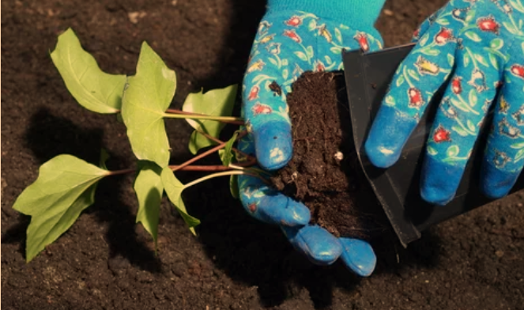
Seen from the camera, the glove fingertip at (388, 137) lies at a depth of 21 in.
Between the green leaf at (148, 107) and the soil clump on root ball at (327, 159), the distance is 4 in.
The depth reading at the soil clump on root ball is 22 in.
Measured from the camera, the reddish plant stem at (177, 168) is 23 in away.
